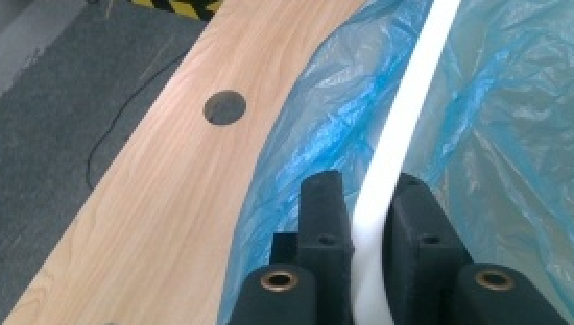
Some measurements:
From the lens, the spot at pixel <86, 86> is about one hundred thirty-eight centimetres away.
Measured from the camera, the closer of the spot at pixel <19, 234> and the spot at pixel <287, 21> is the spot at pixel <287, 21>.
Taking depth into account, the spot at pixel <410, 219> and the spot at pixel <170, 63> are one hundred thirty-eight centimetres apart.
The spot at pixel <88, 21> sits deeper in the scene than the spot at pixel <410, 219>, by one hundred forty-three centimetres.
Measured from the camera, the closer of the spot at pixel <170, 63> and the spot at pixel <266, 105> is the spot at pixel <266, 105>.
As the crow flies, the spot at pixel <19, 234> to the spot at pixel <86, 86> is forty-six centimetres.
